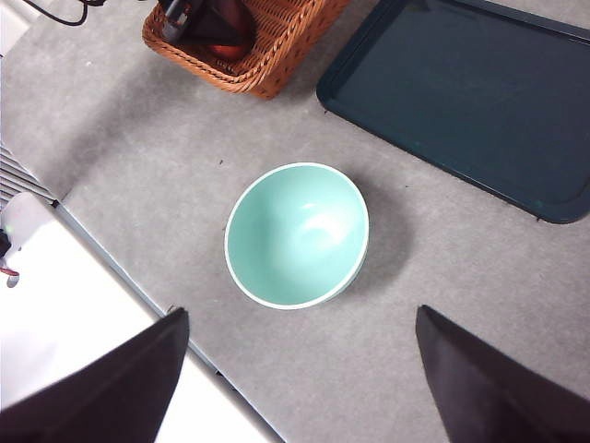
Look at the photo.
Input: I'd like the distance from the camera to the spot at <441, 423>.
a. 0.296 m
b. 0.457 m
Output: a
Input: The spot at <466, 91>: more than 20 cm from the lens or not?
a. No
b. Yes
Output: b
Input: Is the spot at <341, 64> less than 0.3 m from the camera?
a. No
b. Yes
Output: a
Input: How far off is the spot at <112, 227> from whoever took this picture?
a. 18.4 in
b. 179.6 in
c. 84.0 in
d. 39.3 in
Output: a
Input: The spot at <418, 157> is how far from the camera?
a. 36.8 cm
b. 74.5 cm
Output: a
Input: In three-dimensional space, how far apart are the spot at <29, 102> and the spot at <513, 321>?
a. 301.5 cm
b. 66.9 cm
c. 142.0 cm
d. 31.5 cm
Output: b
